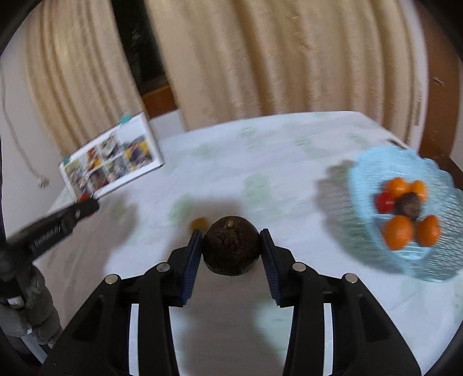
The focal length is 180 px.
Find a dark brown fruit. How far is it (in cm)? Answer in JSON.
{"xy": [230, 251], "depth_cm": 10.3}
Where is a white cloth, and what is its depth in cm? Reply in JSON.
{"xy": [274, 171], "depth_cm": 29.3}
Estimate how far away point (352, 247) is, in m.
0.158
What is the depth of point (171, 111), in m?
0.700
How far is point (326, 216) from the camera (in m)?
0.200
